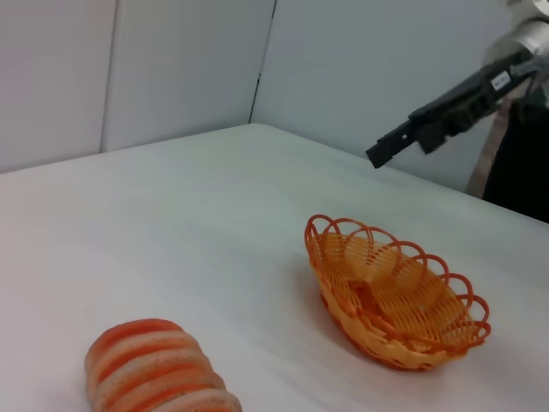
Seen from the camera, the spot at column 17, row 175 lies at a depth of forty-eight centimetres.
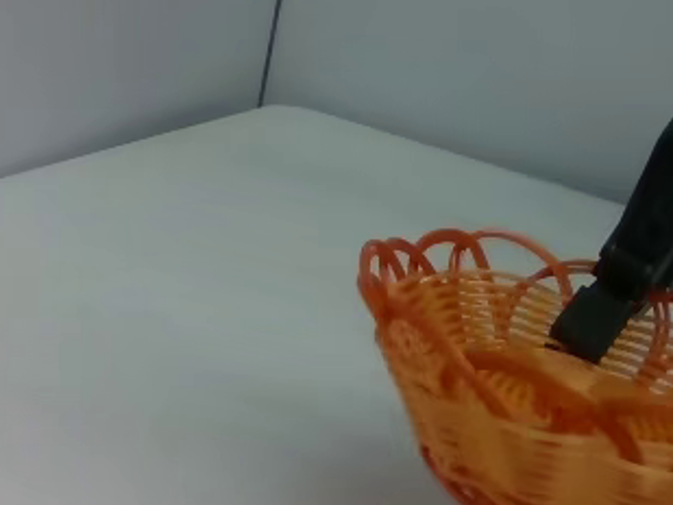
Seen from the camera, the spot at column 27, row 262 lies at a depth of fifty-six centimetres.
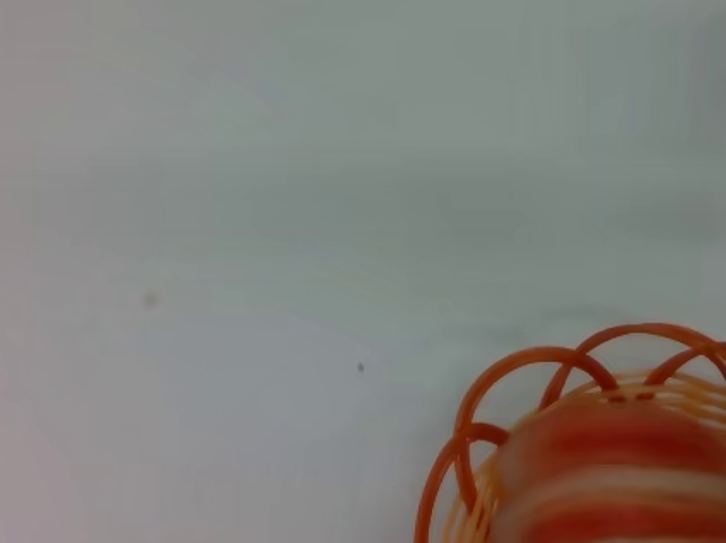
Seen from the camera, the spot at column 171, row 197 lies at a depth of thirty-seven centimetres.
